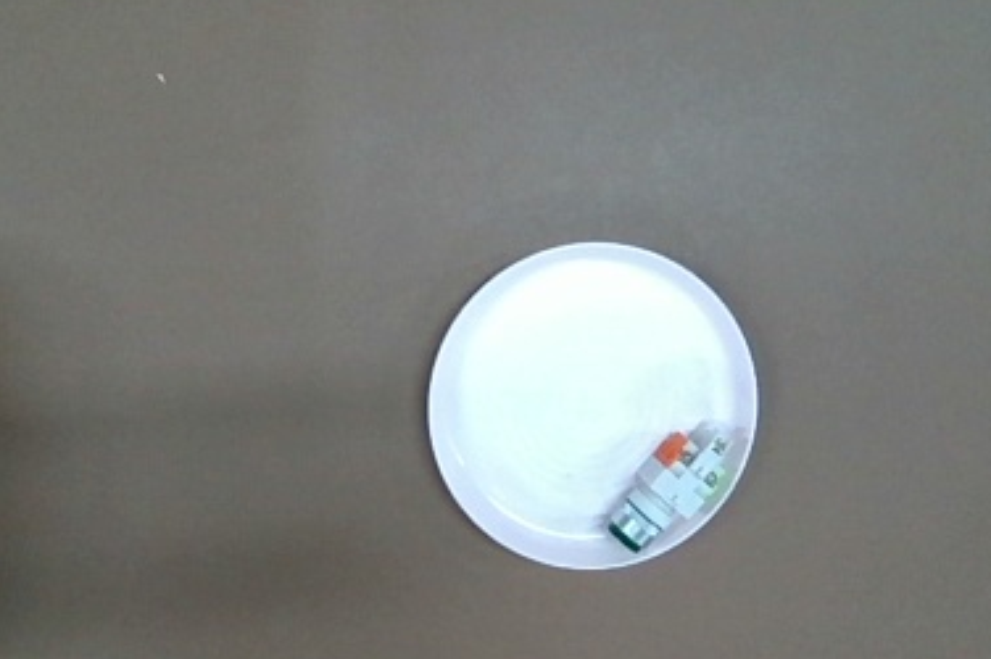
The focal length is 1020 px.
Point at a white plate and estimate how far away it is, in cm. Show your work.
Pixel: (586, 351)
Opposite edges: (428, 405), (755, 405)
Size in the image = 755 - 428 = 327 px
True size ≈ 18.4 cm
Depth = focal length * true size / size in the image = 1020 * 18.4 / 327 = 57.4 cm
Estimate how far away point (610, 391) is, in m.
0.584
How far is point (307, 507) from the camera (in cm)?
59.4
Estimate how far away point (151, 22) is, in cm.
54.9
